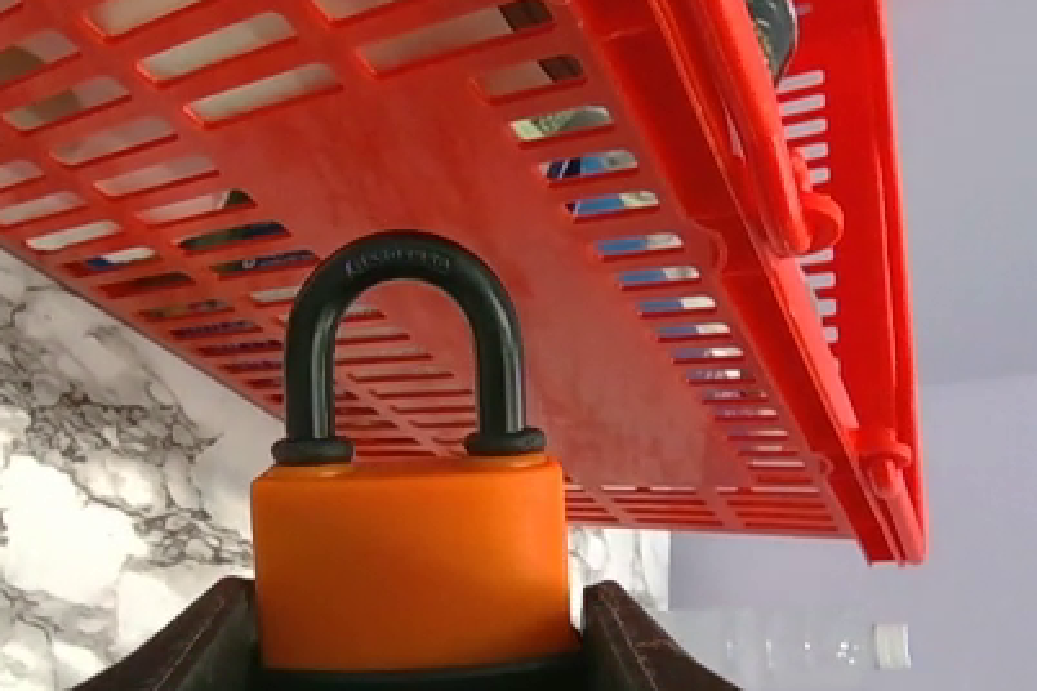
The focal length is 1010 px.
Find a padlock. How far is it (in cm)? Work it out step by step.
Location: (416, 632)
Opposite edges: (254, 509), (563, 509)
Apparent size = 563 − 254 = 309 px
Actual size ≈ 4.0 cm
Depth = focal length × actual size / apparent size = 1010 × 4.0 / 309 = 13.1 cm
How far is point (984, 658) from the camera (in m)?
0.821
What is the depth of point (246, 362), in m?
0.379
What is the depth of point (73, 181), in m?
0.263
